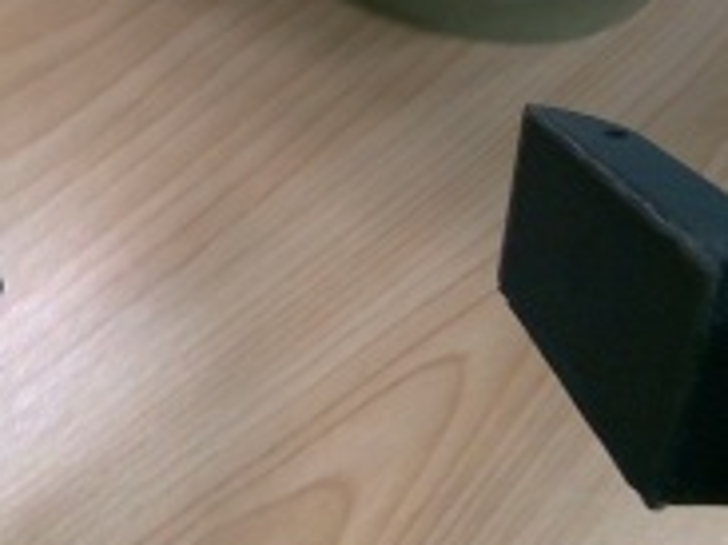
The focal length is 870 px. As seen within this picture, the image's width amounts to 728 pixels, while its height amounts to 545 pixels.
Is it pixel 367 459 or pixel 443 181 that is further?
pixel 443 181

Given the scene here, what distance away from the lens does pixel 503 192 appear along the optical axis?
22.4 cm

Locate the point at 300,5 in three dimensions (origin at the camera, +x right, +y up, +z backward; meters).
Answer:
(-0.017, 0.072, -0.230)

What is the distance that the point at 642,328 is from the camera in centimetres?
9.1

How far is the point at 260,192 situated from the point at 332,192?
1.8 centimetres

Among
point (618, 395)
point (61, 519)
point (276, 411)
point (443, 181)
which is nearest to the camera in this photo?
point (618, 395)

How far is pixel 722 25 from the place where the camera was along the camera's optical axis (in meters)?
0.280

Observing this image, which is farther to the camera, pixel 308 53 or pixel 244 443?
pixel 308 53

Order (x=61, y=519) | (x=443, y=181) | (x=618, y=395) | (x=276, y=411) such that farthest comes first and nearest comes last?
1. (x=443, y=181)
2. (x=276, y=411)
3. (x=61, y=519)
4. (x=618, y=395)

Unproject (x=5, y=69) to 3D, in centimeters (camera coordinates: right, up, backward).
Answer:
(-8.5, 4.8, -19.2)

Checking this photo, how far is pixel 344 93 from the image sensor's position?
0.221 m

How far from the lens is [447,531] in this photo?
0.181 metres

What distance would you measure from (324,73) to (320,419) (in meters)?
0.091

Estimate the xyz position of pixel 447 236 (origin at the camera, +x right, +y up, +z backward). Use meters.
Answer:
(0.019, 0.009, -0.212)

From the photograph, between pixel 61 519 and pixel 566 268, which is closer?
pixel 566 268

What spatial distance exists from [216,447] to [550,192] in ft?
0.309

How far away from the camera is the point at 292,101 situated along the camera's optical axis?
215 millimetres

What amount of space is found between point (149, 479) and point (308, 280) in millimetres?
56

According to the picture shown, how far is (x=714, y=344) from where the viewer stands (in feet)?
0.275

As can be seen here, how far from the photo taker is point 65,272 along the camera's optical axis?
0.578 ft

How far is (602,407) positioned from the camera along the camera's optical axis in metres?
0.098

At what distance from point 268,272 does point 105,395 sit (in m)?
0.046

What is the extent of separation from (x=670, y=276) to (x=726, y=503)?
0.075 feet
